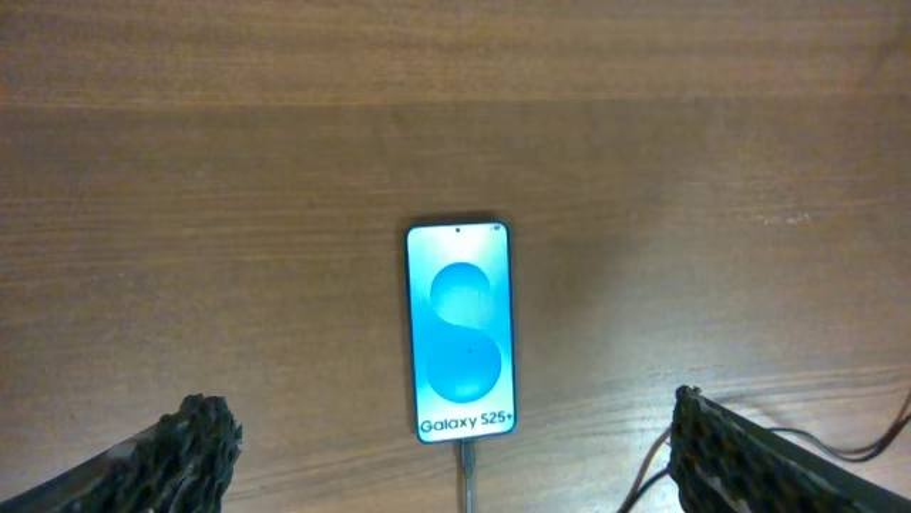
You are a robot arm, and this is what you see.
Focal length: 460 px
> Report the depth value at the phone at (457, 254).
About 326 mm
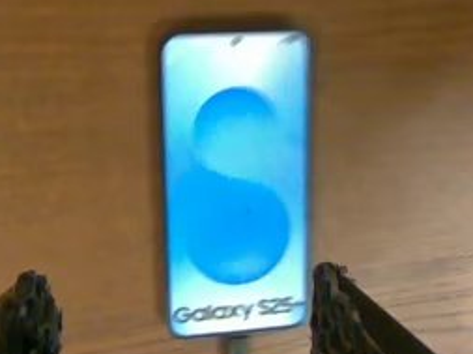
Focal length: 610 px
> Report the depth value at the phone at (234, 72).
About 298 mm
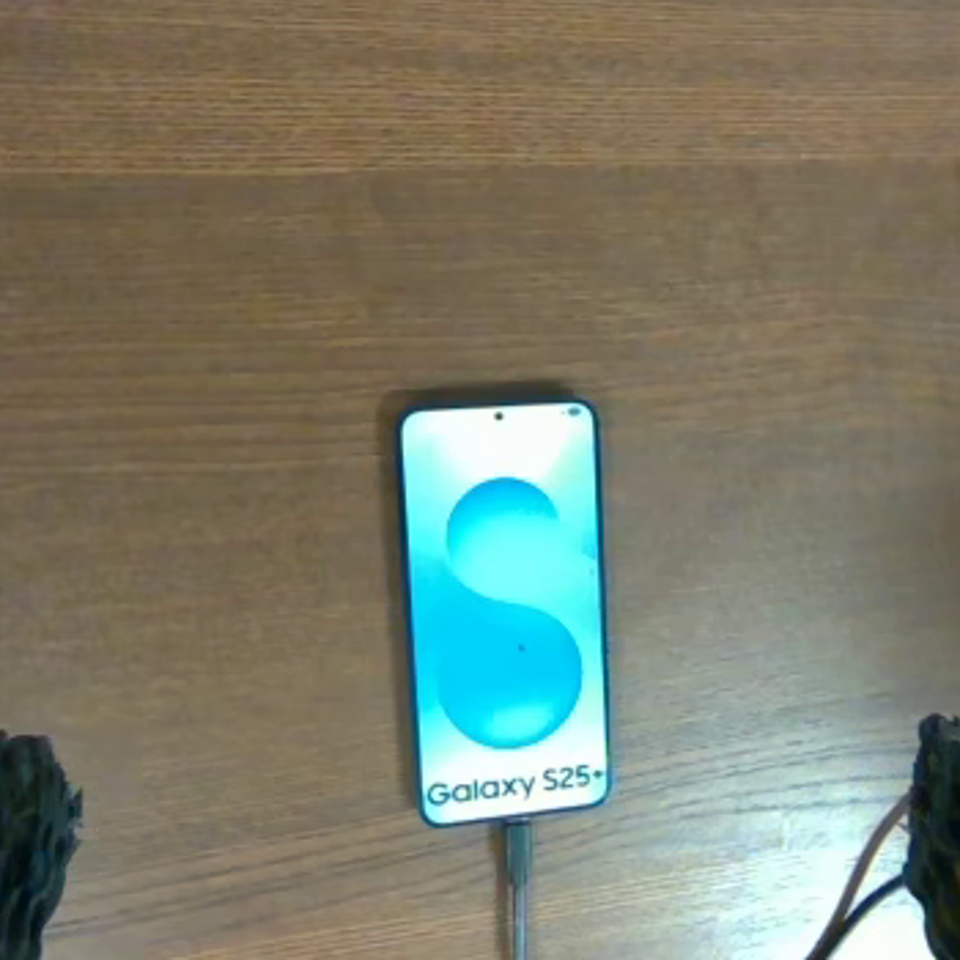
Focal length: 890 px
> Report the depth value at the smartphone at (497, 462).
About 326 mm
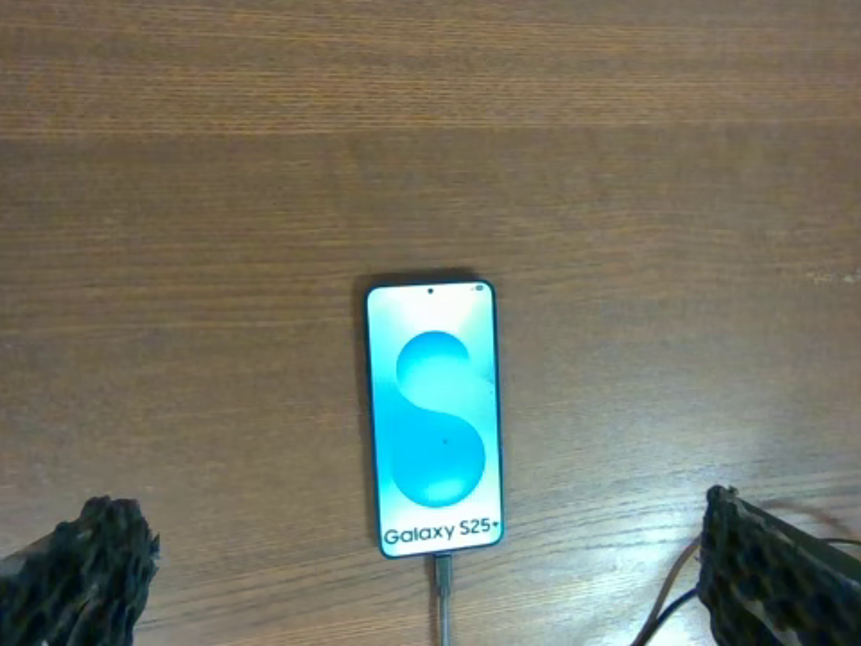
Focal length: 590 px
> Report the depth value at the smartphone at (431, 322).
About 328 mm
